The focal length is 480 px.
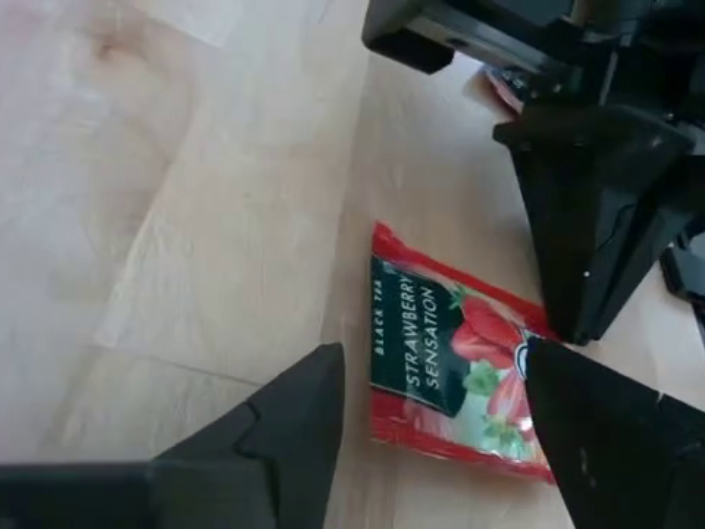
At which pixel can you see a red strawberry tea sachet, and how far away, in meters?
(444, 346), 0.117 meters

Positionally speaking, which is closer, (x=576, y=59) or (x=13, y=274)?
(x=13, y=274)

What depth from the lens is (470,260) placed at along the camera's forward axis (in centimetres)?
14.2

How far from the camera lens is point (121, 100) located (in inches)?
4.26

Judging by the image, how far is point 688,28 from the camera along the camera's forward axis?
131 millimetres

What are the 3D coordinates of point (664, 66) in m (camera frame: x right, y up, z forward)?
(0.095, 0.060, 0.137)

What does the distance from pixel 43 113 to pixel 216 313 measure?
5.3 centimetres

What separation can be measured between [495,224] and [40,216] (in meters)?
0.124

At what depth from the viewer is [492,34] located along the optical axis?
0.141 metres

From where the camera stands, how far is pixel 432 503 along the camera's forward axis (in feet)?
0.334

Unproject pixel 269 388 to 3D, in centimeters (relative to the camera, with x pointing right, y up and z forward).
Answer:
(-1.4, -2.1, 8.1)

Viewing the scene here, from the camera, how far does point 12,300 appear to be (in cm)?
8.3

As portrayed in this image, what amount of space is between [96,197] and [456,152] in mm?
109

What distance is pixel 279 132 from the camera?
0.411 feet

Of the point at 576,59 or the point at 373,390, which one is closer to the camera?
the point at 373,390

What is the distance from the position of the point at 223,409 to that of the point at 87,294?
3.2 cm

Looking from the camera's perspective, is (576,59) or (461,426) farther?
(576,59)

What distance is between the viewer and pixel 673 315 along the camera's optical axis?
0.630ft
